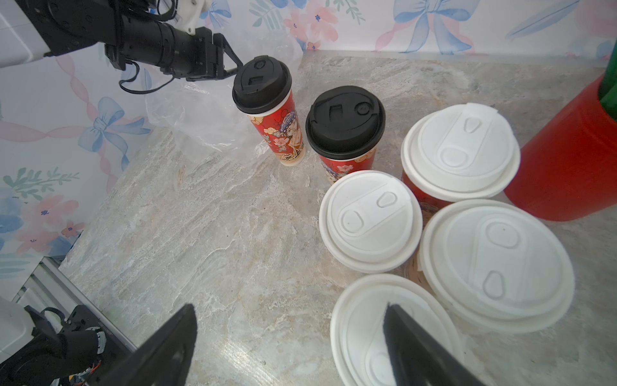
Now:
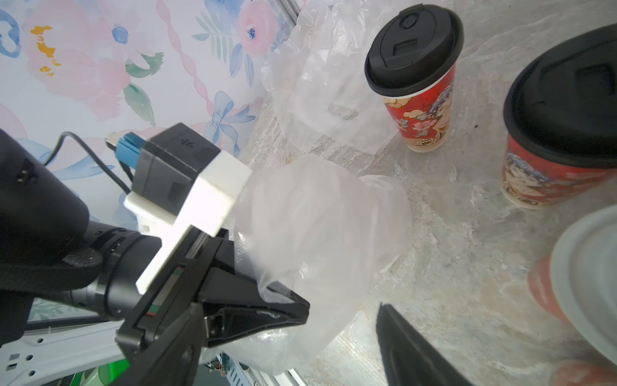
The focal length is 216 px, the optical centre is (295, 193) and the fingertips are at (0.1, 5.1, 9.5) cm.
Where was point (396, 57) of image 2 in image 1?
[250, 86]
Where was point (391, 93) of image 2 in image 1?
[249, 111]
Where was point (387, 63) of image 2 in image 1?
[243, 89]
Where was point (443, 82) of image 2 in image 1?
[284, 109]
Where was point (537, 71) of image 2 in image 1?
[314, 105]
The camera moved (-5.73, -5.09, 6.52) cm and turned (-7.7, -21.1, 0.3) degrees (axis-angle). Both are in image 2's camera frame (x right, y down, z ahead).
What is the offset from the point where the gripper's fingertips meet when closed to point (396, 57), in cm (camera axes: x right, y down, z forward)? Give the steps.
In image 1: (250, 86)
Lens distortion: small
Without the rotation = (250, 86) rotated by (7.7, 21.1, -0.3) degrees = (330, 48)
Parallax in x = 330 − 396 = -66 px
Pixels from centre = 330 − 295 = 35 px
Depth = (focal length × move right − pixels from centre × move ahead) / parallax = (216 × (-5.73) − 35 × 6.52) / (-66) = (-1237.68 − 228.2) / (-66) = -1465.88 / (-66) = 22.2 cm
Right of the camera ≈ 10.6 cm
Down from the camera ≈ -13.0 cm
Offset = (right, down, depth) − fingertips = (10.6, -13.0, 22.2) − (0.1, 5.1, 9.5) = (10.5, -18.1, 12.7) cm
Is that point where the fingertips would close? no
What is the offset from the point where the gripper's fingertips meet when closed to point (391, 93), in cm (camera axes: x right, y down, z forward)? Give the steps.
In image 1: (249, 111)
Lens distortion: small
Without the rotation = (249, 111) rotated by (7.7, 21.1, -0.3) degrees = (329, 77)
Parallax in x = 329 − 391 = -62 px
Pixels from centre = 329 − 295 = 34 px
Depth = (focal length × move right − pixels from centre × move ahead) / parallax = (216 × (-5.73) − 34 × 6.52) / (-62) = (-1237.68 − 221.68) / (-62) = -1459.36 / (-62) = 23.5 cm
Right of the camera ≈ 10.5 cm
Down from the camera ≈ -10.1 cm
Offset = (right, down, depth) − fingertips = (10.5, -10.1, 23.5) − (0.1, 5.1, 9.5) = (10.4, -15.2, 14.0) cm
Is that point where the fingertips would close? no
